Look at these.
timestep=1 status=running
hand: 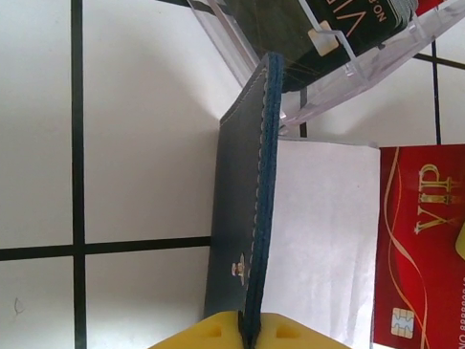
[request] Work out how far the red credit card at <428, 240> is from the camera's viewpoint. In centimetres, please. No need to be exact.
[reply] 15
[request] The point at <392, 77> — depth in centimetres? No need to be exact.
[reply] 21
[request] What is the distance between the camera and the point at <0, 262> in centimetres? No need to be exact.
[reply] 12
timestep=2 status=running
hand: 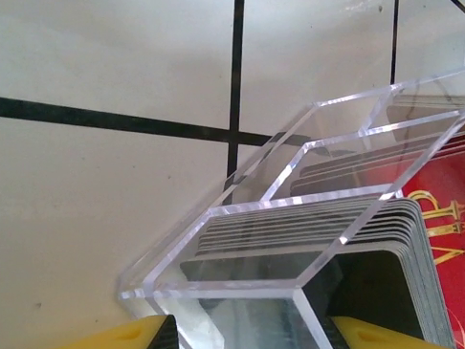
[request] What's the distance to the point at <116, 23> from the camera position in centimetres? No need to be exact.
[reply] 9
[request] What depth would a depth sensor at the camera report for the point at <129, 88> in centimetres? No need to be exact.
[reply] 10
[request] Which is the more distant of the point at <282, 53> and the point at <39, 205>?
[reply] point at <282, 53>
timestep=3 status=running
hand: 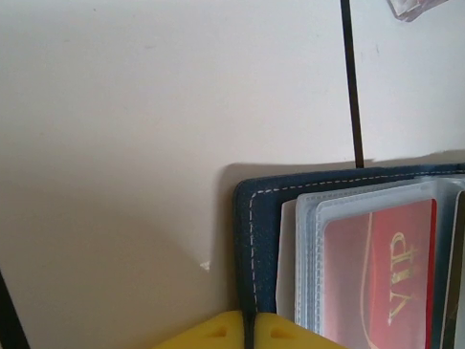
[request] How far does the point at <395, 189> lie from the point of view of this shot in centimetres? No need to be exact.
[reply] 11
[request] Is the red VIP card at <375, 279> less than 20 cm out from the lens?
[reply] yes
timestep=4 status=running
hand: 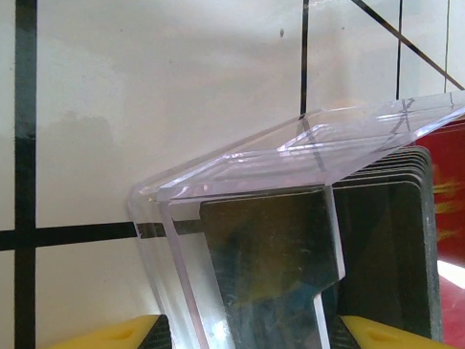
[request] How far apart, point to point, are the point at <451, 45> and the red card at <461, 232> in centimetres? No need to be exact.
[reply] 26
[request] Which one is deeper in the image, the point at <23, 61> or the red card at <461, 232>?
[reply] red card at <461, 232>
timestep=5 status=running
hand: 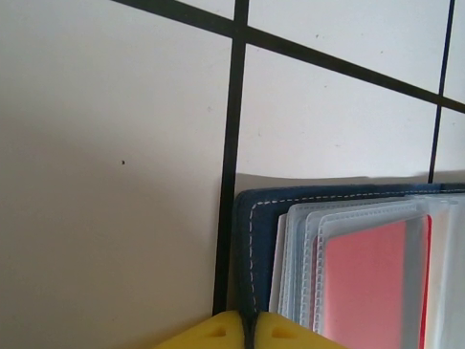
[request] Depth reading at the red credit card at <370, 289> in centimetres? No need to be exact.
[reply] 11
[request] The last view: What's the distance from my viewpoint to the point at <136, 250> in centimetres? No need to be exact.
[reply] 8
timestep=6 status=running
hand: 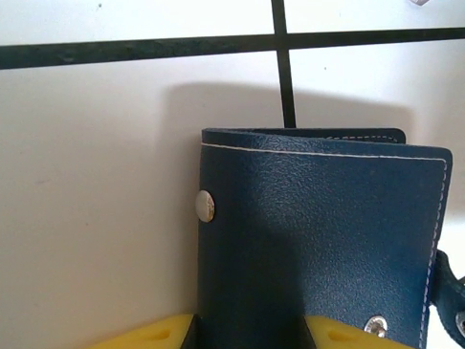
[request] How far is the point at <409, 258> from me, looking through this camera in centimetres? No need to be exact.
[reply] 10
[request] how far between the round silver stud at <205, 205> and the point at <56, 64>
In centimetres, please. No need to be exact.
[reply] 4
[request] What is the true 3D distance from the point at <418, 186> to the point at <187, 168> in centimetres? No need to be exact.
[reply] 6
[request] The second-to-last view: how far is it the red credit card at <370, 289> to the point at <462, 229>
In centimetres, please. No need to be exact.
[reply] 6
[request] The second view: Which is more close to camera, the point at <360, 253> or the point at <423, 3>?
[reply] point at <360, 253>
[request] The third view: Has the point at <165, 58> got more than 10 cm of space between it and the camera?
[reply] no
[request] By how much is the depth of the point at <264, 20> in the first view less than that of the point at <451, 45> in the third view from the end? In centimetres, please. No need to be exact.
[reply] 15
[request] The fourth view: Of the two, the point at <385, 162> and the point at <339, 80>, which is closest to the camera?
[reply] point at <385, 162>
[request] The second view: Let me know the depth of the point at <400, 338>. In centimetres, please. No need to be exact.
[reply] 7
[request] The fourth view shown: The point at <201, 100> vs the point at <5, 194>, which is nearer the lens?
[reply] point at <5, 194>
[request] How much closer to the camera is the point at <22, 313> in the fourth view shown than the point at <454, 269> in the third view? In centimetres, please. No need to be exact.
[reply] 6
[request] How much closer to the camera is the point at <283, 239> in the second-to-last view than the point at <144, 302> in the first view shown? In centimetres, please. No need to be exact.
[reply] 5
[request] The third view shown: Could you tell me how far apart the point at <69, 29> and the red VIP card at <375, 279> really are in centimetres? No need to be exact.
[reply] 10
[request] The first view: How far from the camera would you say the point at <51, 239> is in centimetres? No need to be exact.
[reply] 13
